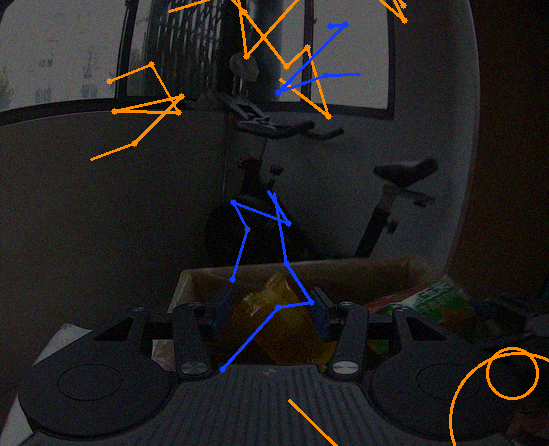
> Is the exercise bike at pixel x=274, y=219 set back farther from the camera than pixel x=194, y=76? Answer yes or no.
no
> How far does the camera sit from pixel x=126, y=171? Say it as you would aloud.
thirty-six inches
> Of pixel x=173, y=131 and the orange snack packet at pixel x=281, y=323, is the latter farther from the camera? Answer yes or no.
no
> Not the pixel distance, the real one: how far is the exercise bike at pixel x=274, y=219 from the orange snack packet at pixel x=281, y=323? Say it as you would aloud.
thirty-eight inches
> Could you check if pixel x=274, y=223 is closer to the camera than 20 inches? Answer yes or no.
no
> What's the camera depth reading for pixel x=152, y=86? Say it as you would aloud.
forty-three inches
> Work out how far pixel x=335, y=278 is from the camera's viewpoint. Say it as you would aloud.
eleven inches
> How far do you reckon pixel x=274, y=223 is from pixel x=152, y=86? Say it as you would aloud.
thirty-nine inches
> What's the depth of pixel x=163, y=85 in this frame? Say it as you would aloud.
forty-five inches
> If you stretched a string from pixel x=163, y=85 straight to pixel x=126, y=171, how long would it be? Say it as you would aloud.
twenty-four inches
